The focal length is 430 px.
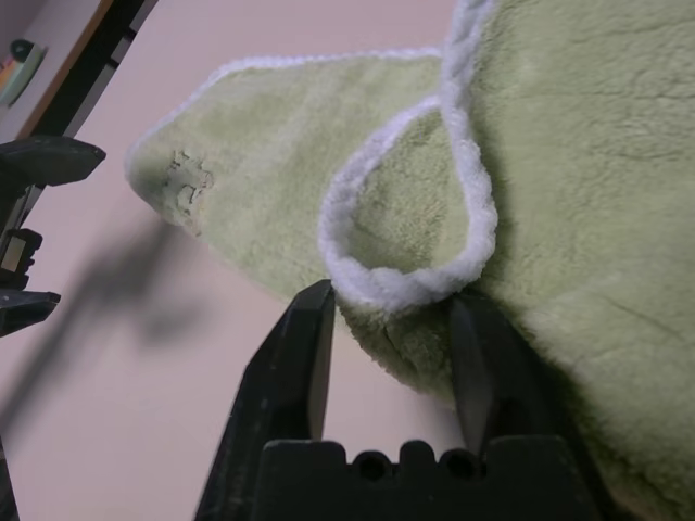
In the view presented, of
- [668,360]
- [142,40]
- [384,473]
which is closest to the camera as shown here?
[384,473]

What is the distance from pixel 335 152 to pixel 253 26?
20.8 cm

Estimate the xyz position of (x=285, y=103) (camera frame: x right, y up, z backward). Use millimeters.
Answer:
(-30, 84, -228)

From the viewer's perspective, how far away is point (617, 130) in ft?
0.388

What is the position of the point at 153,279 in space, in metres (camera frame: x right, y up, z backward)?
(-0.117, -0.011, -0.266)

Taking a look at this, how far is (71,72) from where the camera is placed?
0.941 m

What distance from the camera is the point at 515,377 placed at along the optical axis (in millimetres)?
80

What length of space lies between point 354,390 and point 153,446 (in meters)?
0.113

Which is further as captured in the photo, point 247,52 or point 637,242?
point 247,52

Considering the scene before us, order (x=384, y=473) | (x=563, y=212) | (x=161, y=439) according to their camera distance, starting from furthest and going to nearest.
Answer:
(x=161, y=439)
(x=563, y=212)
(x=384, y=473)

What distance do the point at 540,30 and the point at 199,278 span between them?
0.633ft

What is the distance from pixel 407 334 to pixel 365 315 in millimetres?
13

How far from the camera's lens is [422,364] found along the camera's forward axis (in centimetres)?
11.7

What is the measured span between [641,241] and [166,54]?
1.520 feet

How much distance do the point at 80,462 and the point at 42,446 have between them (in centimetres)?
5.3

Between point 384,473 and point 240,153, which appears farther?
point 240,153

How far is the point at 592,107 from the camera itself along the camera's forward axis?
12.4 centimetres

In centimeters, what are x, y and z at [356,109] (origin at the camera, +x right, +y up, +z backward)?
(0.7, 7.0, -19.5)

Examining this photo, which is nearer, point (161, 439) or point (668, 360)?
point (668, 360)

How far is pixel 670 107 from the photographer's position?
0.374 feet

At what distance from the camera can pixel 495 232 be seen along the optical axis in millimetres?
126

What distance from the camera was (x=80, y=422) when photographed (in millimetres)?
246

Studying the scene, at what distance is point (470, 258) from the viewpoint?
0.387ft
